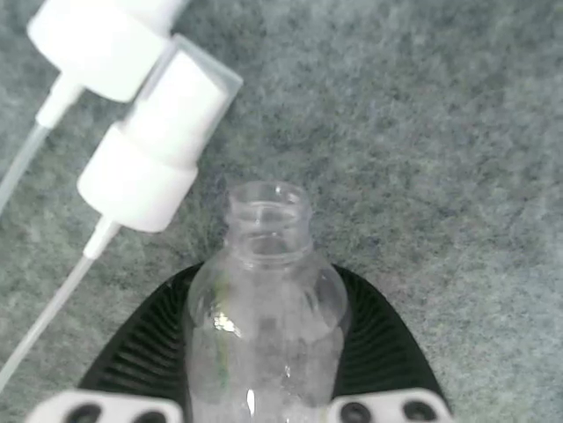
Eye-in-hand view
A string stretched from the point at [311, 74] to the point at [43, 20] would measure 6.0 centimeters.
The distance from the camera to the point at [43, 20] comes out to 8.2 centimeters.
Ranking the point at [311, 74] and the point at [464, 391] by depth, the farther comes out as the point at [464, 391].
